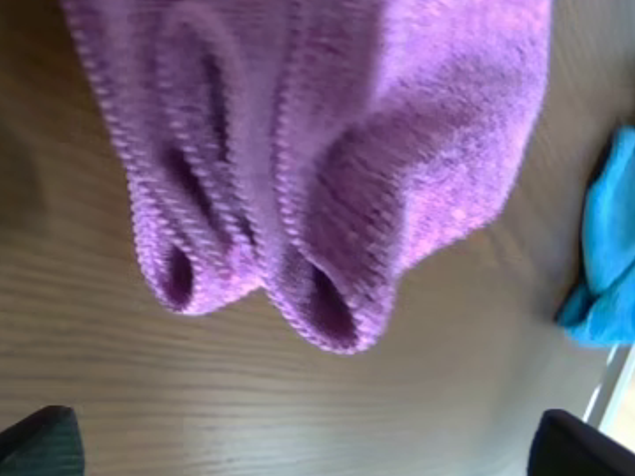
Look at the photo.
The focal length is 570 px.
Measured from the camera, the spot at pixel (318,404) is 25.3cm away.
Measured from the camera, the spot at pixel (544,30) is 18.7cm away.
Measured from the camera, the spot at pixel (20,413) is 13.7cm away.
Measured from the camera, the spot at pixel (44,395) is 14.1cm away.
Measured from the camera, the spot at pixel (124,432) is 16.7cm away.
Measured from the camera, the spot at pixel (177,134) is 11.2cm away.
